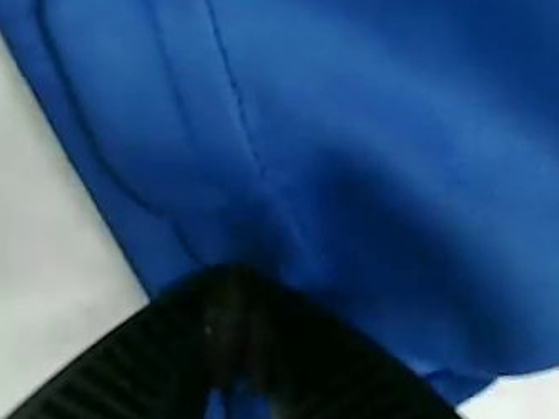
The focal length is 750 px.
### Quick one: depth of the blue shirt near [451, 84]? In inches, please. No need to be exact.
5 in

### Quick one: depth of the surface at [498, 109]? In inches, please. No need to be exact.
5 in

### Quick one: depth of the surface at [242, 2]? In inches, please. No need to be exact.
4 in

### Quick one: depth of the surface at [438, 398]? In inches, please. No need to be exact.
4 in

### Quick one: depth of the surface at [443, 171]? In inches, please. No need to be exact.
5 in

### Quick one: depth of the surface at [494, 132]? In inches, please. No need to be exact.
5 in

